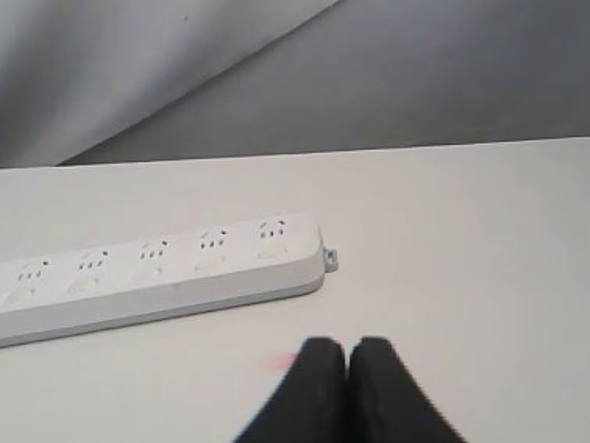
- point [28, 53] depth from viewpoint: 107.8 cm
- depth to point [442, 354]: 44.1 cm
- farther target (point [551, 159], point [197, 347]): point [551, 159]
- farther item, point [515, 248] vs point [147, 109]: point [147, 109]
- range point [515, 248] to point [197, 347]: 22.4 cm
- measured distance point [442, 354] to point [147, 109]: 74.3 cm
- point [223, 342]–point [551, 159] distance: 31.9 cm
